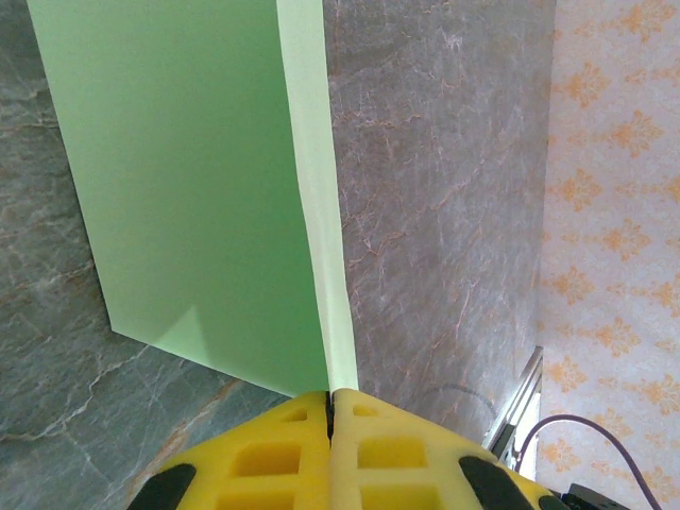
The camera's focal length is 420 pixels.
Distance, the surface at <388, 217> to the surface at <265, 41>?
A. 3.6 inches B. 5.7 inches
B. 5.7 inches
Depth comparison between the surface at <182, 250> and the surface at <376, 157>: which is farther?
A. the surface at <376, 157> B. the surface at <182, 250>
A. the surface at <376, 157>
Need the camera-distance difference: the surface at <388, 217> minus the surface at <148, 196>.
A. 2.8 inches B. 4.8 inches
B. 4.8 inches
